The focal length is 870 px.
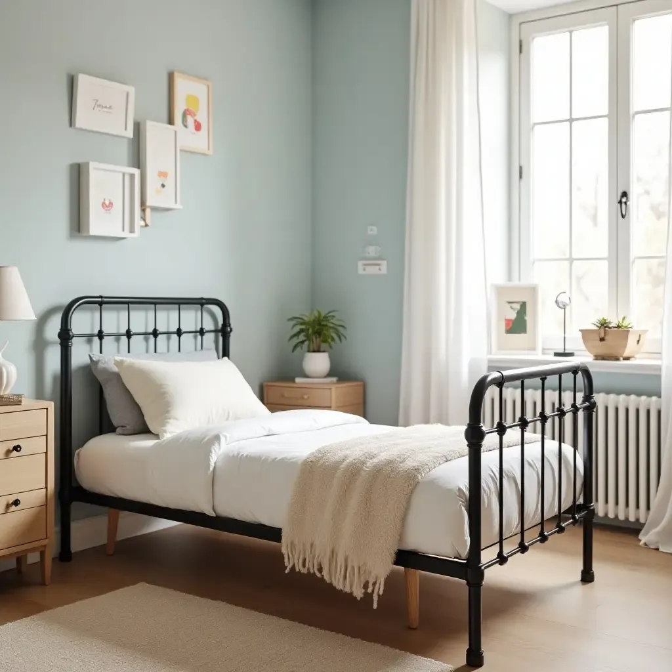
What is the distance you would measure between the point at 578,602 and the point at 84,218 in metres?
2.49

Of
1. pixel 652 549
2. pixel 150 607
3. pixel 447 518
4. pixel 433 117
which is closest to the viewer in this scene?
pixel 447 518

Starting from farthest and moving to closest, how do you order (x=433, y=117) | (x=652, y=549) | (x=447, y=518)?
(x=433, y=117) → (x=652, y=549) → (x=447, y=518)

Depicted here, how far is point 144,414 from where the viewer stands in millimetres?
3584

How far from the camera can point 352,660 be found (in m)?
2.54

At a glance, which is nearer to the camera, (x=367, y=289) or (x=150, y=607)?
(x=150, y=607)

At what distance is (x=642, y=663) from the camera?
99.9 inches

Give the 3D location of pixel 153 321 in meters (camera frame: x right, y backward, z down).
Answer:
(-0.86, -4.09, -0.07)

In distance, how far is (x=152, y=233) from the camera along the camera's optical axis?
13.3ft

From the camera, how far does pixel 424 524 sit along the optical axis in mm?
2607

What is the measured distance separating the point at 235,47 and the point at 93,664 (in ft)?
10.3

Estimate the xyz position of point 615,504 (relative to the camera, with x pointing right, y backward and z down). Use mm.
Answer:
(1304, -4055, 786)

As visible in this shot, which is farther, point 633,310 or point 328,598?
point 633,310

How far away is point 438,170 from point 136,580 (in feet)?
8.02

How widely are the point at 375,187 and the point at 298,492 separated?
7.74 feet

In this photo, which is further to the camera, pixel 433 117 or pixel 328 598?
pixel 433 117

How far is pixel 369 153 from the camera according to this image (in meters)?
4.80

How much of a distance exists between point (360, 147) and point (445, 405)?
4.98ft

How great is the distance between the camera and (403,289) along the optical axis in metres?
4.60

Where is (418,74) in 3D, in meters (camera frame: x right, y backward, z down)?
(0.42, -4.47, -1.35)

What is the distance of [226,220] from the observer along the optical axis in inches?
175

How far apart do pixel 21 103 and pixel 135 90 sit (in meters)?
0.60

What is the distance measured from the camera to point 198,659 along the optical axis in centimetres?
257
